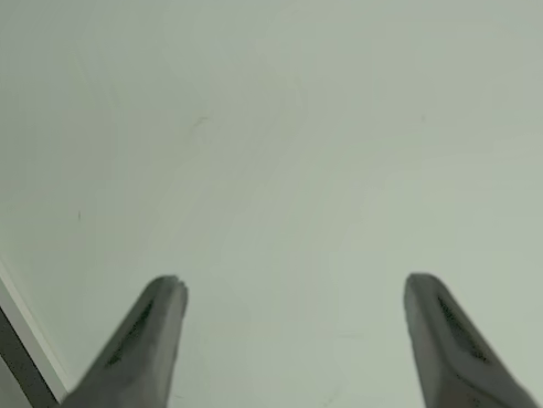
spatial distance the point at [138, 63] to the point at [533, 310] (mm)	567
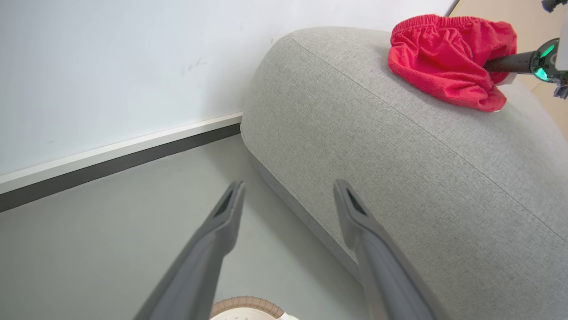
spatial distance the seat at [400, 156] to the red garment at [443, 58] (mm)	143
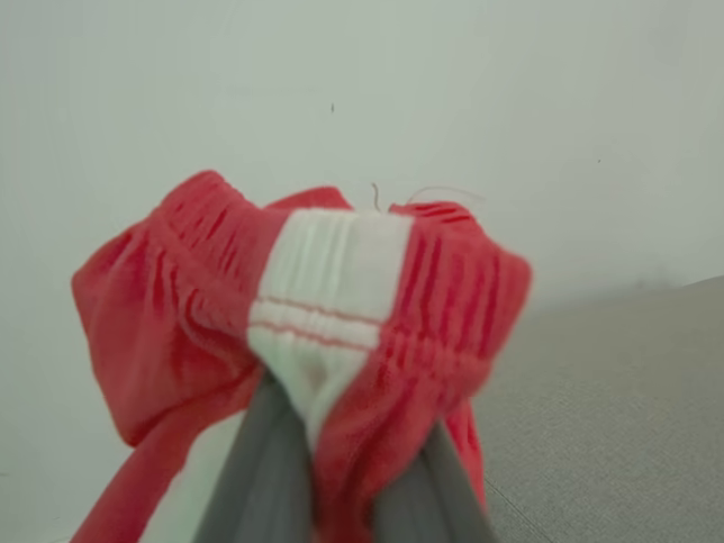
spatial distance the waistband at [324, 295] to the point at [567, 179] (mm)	914
